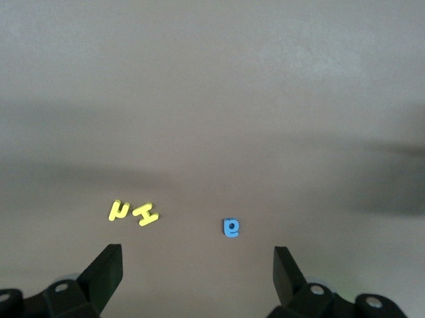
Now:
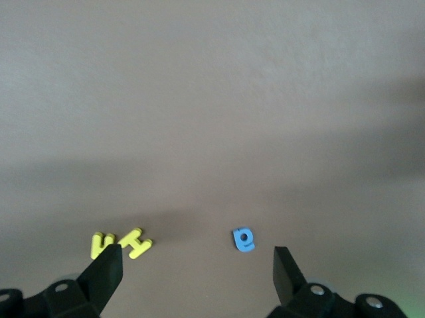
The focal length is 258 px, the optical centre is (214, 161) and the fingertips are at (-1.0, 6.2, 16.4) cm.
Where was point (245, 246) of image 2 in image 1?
[231, 233]
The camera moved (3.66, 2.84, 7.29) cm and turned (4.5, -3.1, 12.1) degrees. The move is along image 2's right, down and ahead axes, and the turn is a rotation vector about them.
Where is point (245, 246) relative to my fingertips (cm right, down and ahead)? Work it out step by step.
Match in image 1: (231, 233)
Lens distortion: small
Without the rotation = (231, 233) rotated by (-4.5, 3.1, -12.1) degrees = (263, 249)
Parallax in x = 263 - 245 = 18 px
Pixels from centre = 263 - 214 = 49 px
Depth = (focal length × move right - pixels from centre × move ahead) / parallax = (258 × 3.66 - 49 × 7.29) / 18 = (944.28 - 357.21) / 18 = 587.07 / 18 = 32.6 cm
Right of the camera = (x - centre x) × depth / focal length = (245 - 214) × 32.6 / 258 = 3.9 cm
Down from the camera = (y - centre y) × depth / focal length = (246 - 161) × 32.6 / 258 = 10.7 cm
Offset = (right, down, depth) - fingertips = (3.9, 10.7, 32.6) - (-1.0, 6.2, 16.4) = (4.9, 4.5, 16.2) cm
Would the fingertips close on that exact spot? no
